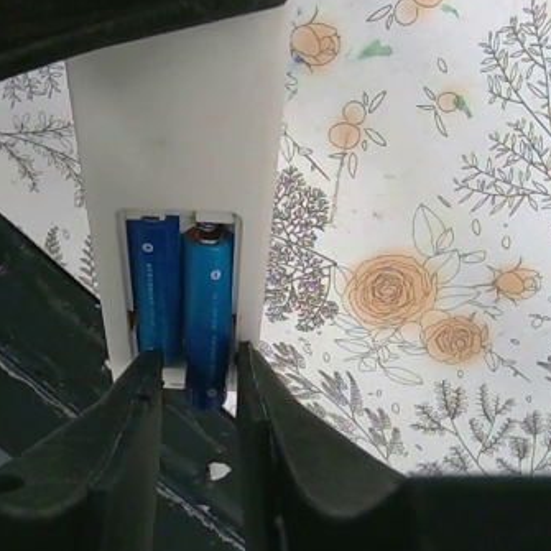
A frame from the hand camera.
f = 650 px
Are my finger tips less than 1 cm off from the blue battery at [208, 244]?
No.
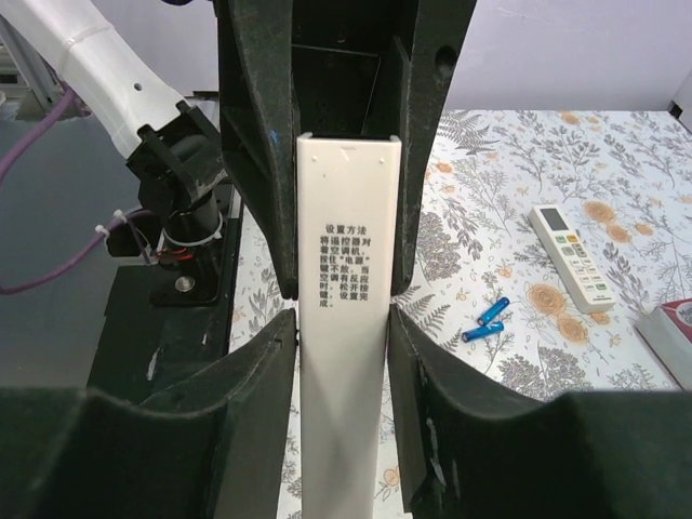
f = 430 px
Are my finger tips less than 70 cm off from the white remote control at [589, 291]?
Yes.
